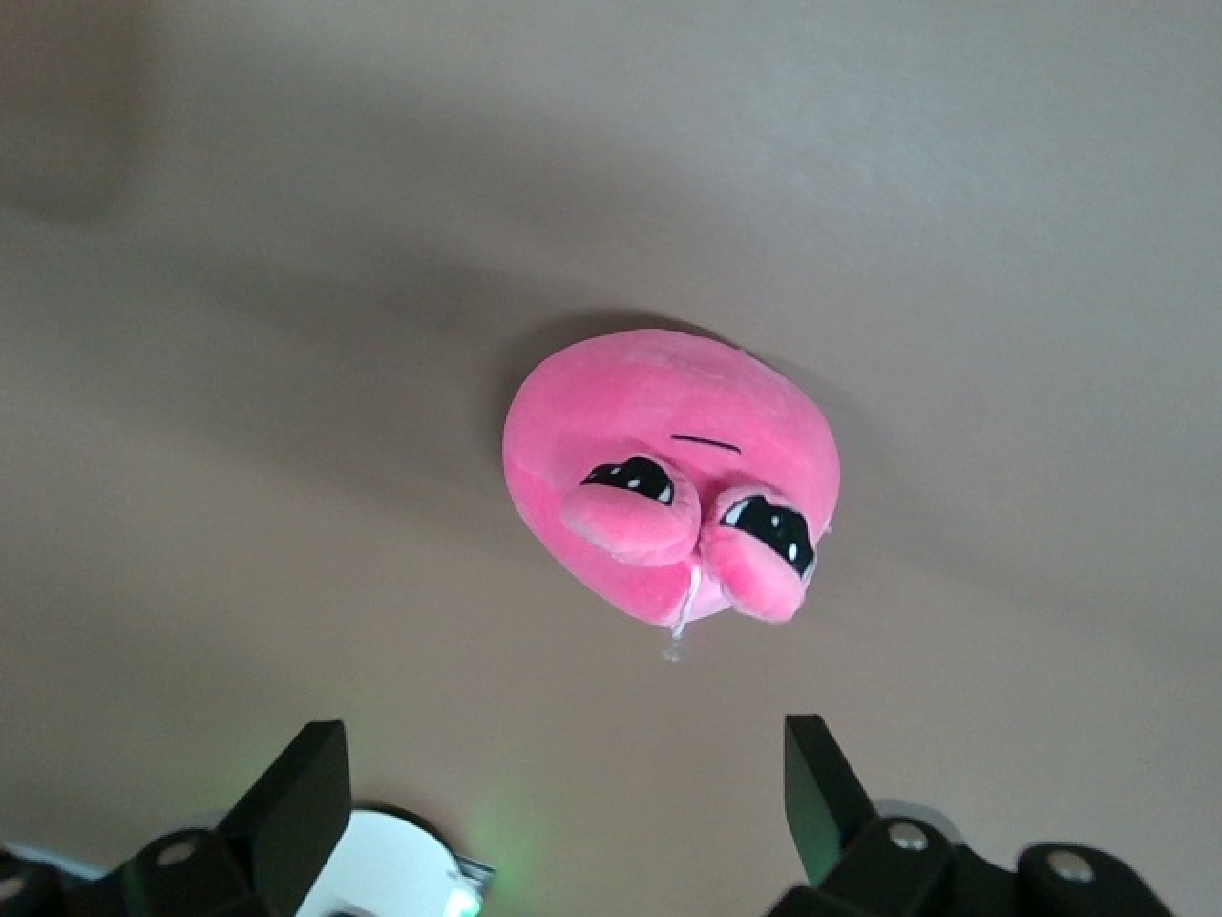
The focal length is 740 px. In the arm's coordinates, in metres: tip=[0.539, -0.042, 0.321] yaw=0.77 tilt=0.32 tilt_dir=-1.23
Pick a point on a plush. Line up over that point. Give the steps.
Plush: pixel (673, 469)
Going straight down, the gripper lands at: (644, 419)
Error right in the image ≈ 0.014 m
Error up in the image ≈ -0.014 m
Image right, in the arm's axes = (cos(yaw), sin(yaw)) = (cos(0.77), sin(0.77)) = (0.718, 0.696)
Image up, in the arm's axes = (-sin(yaw), cos(yaw)) = (-0.696, 0.718)
Move = error right · image right + error up · image up = 0.014 · (0.718, 0.696) + (-0.014) · (-0.696, 0.718) = (0.020, 0.000) m
Target = tip + move = (0.539, -0.042) + (0.020, 0.000) = (0.559, -0.042) m
Distance to move = √(0.020² + 0.000²) = 0.02000 m
Already lined up (within 0.02 m)? 0.02000 ≥ 0.02, so no
